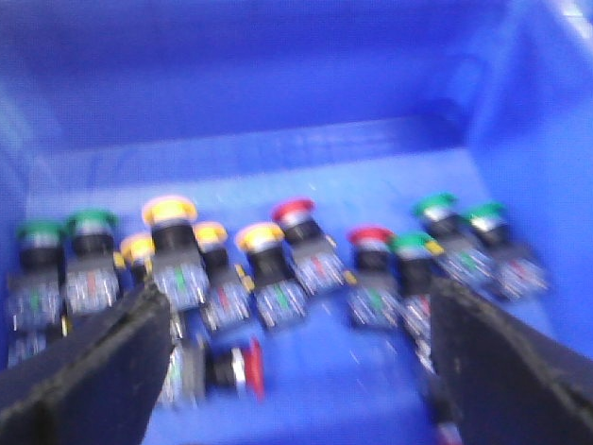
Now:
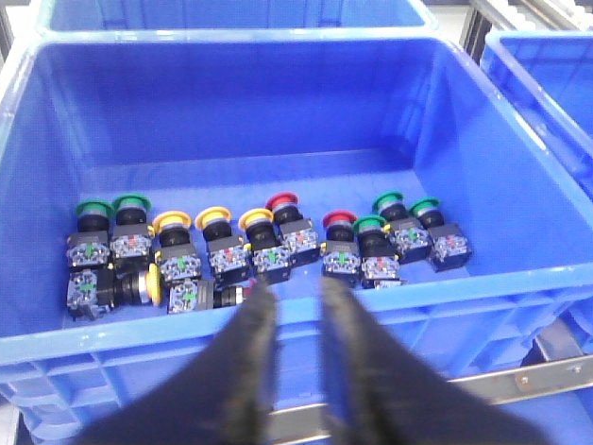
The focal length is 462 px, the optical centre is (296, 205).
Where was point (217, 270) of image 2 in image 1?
[209, 323]
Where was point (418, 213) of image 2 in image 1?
[475, 223]
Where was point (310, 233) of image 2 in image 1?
[332, 260]
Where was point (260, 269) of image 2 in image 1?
[267, 323]
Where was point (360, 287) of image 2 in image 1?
[397, 332]
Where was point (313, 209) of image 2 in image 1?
[334, 211]
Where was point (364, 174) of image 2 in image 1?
[400, 155]
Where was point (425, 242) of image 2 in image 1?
[486, 272]
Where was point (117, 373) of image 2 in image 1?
out of view
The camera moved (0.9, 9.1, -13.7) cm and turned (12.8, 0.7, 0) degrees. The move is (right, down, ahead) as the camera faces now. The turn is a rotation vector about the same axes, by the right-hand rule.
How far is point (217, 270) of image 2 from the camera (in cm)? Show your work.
In image 1: (209, 323)
Lens distortion: small
With the camera's turn undone = (209, 323) rotated by (-12.8, -0.7, 0) degrees = (195, 442)
Disparity in y = 442 - 270 = 172 px
Pixels from centre = 442 - 205 = 237 px
Depth = (focal length · move down - pixels from centre · move ahead) / disparity = (462 · 9.1 - 237 · (-13.7)) / 172 = (4204.2 - (-3246.9)) / 172 = 7451.1 / 172 = 43.3 cm
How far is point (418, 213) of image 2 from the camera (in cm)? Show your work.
In image 1: (475, 223)
Lens distortion: small
With the camera's turn undone = (475, 223) rotated by (-12.8, -0.7, 0) degrees = (475, 329)
Disparity in y = 329 - 213 = 116 px
Pixels from centre = 329 - 205 = 124 px
Depth = (focal length · move down - pixels from centre · move ahead) / disparity = (462 · 9.1 - 124 · (-13.7)) / 116 = (4204.2 - (-1698.8)) / 116 = 5903 / 116 = 50.9 cm
